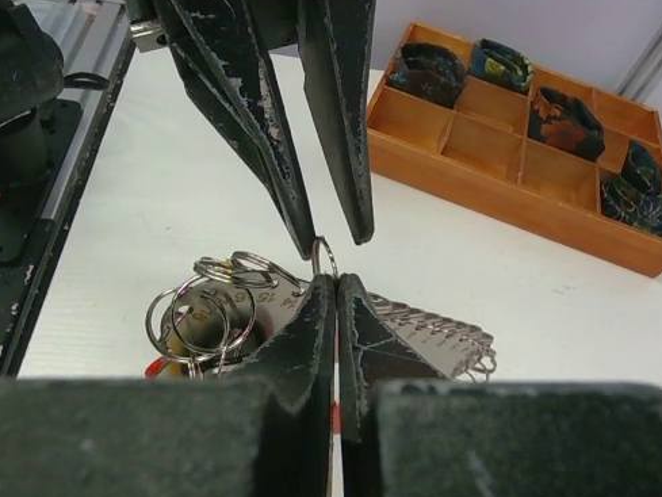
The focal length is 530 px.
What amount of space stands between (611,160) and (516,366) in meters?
0.294

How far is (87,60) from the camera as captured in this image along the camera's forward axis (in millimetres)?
582

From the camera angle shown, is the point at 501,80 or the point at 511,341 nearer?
the point at 511,341

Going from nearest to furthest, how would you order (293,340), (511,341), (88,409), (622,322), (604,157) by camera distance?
(88,409) < (293,340) < (511,341) < (622,322) < (604,157)

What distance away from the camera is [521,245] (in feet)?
1.744

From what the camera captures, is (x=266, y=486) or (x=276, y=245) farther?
(x=276, y=245)

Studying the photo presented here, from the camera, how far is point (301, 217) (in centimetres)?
15.6

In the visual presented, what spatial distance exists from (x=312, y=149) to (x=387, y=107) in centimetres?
10.1

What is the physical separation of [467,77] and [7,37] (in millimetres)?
430

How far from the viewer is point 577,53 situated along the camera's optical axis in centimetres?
74.5

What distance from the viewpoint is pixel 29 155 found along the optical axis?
435 millimetres

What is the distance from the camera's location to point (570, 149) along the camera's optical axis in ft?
1.844

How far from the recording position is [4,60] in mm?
356

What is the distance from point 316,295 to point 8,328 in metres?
0.347

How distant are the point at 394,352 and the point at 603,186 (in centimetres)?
53.7

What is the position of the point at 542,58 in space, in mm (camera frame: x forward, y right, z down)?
(750, 309, -277)

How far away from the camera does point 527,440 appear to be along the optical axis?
0.032 m

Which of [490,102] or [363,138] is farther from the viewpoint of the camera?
[490,102]

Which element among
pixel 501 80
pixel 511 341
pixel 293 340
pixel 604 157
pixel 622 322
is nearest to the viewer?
pixel 293 340

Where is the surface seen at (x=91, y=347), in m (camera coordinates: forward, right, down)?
(0.387, -0.172, 0.071)

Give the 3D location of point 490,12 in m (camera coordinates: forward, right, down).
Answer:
(0.692, 0.216, -0.318)

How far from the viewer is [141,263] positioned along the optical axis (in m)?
0.437

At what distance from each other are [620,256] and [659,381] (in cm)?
12.9
